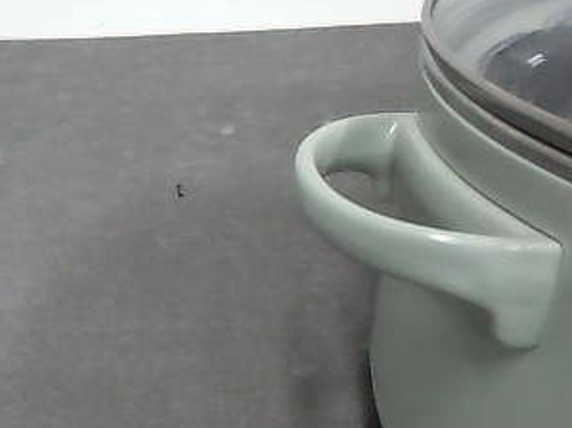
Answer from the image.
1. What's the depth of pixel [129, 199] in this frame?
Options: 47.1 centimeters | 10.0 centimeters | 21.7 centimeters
47.1 centimeters
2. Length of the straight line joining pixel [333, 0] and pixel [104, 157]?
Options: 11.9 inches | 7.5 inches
11.9 inches
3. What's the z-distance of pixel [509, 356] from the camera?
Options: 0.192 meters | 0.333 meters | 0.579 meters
0.192 meters
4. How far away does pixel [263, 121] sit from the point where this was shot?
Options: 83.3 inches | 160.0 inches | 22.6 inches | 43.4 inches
22.6 inches
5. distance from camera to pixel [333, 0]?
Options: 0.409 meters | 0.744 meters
0.744 meters
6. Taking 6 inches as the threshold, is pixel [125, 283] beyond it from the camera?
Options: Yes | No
Yes
